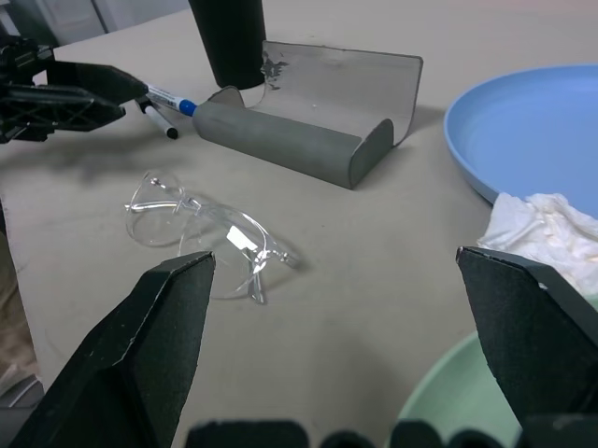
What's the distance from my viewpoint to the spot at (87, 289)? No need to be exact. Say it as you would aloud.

nineteen centimetres

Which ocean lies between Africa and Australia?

The Indian Ocean

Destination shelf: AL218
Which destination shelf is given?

The destination shelf is AL218.

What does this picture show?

A robot gripper is over a pale table holding clear glasses, markers, a curved grey holder, a blue plate, a crumpled white tissue or cloth and a mint green dish.

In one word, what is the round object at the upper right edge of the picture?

Plate

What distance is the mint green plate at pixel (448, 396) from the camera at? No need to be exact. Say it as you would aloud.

twelve centimetres

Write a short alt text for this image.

Gripper's view of a tabletop with clear glasses, markers and colourful dishes.

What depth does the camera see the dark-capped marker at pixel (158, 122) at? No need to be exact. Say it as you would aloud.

thirty centimetres

